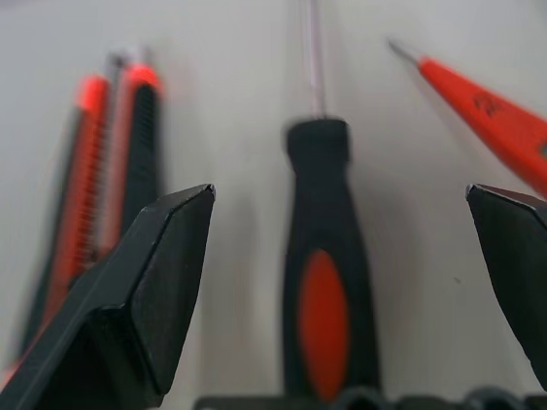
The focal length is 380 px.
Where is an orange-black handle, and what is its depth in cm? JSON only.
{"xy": [328, 327], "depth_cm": 9.5}
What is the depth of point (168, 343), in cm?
6.9
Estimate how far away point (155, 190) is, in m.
0.139
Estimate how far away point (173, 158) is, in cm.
15.1
